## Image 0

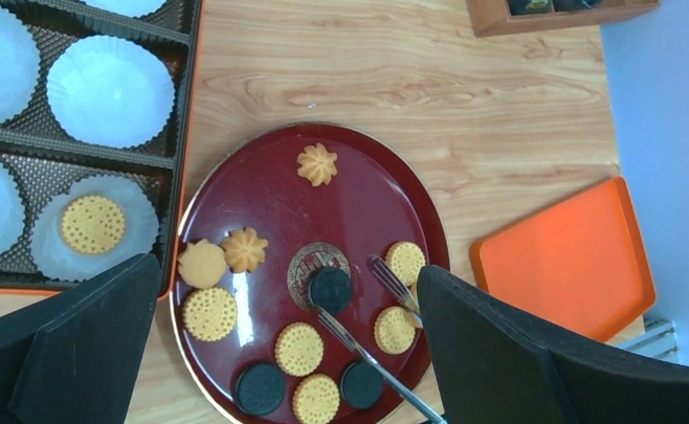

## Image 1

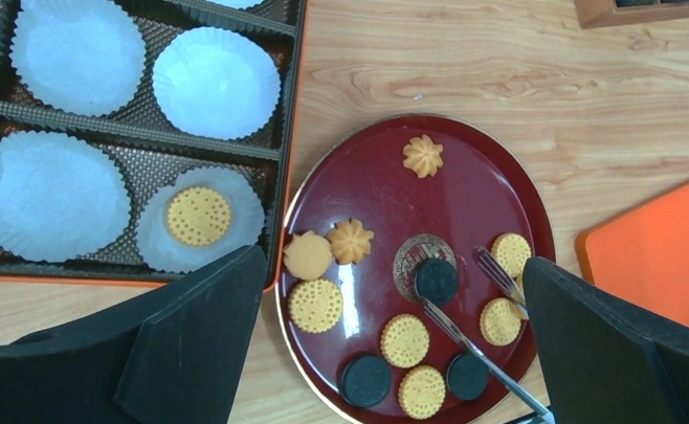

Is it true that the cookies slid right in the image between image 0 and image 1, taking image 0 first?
yes

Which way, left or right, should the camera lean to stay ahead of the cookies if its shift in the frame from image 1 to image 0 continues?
left

